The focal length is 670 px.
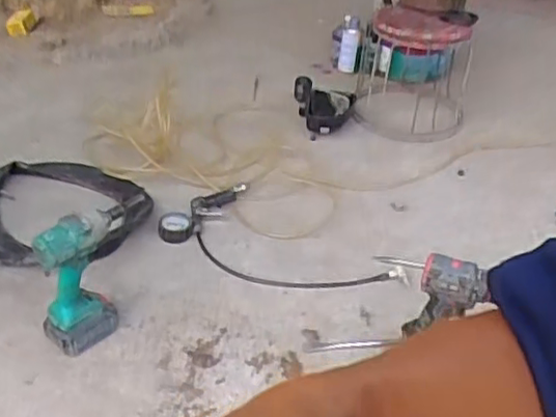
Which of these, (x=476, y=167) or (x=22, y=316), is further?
(x=476, y=167)

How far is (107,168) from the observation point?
1.461 metres

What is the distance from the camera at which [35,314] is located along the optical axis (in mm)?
1104

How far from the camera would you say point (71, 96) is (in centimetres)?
156.6

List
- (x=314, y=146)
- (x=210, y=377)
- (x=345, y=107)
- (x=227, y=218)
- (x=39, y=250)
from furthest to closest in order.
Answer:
1. (x=345, y=107)
2. (x=314, y=146)
3. (x=227, y=218)
4. (x=210, y=377)
5. (x=39, y=250)

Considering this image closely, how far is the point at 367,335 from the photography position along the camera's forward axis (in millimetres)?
1219

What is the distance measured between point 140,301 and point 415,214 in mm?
645

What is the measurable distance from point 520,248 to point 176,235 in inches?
30.37

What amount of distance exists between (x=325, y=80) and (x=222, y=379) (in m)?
1.094

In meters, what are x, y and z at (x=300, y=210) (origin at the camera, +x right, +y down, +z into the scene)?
(0.048, 0.003, 1.434)

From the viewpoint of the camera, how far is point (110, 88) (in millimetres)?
1520

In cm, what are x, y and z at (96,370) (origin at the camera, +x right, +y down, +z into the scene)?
(-29.3, 26.3, 106.6)

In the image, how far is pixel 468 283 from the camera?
0.999 metres

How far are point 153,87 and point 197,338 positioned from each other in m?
0.613

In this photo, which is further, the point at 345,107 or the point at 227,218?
the point at 345,107

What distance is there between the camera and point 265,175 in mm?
1544

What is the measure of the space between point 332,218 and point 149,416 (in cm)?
57.1

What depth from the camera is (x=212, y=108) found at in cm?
156.8

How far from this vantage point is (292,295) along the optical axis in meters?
1.249

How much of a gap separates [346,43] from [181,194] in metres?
0.729

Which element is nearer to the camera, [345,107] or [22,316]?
[22,316]

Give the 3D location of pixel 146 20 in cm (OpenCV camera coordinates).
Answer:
(-38.4, -55.2, 193.5)

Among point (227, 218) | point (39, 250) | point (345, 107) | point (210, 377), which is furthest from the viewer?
point (345, 107)
